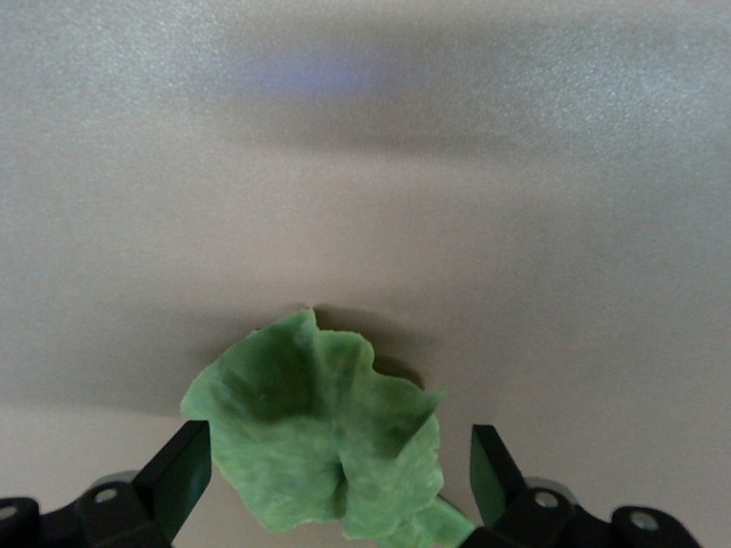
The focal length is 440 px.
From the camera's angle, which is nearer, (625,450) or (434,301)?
(434,301)

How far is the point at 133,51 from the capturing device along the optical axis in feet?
0.387

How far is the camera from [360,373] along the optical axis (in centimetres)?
14.9

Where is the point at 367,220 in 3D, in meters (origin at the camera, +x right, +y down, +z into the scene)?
(-0.001, -0.018, 0.141)

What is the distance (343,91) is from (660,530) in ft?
0.426

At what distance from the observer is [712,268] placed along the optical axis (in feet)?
0.505

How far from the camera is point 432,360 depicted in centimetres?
16.5

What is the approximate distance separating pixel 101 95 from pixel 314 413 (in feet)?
0.389

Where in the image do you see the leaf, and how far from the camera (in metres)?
(314, 441), 0.160 metres

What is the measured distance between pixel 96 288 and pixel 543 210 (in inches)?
5.88

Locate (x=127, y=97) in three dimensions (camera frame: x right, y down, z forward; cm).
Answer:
(-6.8, -5.1, 12.3)

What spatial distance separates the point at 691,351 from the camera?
0.169 meters

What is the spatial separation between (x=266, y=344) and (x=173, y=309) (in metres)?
0.034

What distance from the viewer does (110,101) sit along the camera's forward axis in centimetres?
12.3

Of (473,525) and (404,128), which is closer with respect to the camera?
(404,128)

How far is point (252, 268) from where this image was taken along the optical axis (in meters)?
0.146

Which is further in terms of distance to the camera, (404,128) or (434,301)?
(434,301)

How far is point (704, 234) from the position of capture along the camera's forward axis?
0.148m
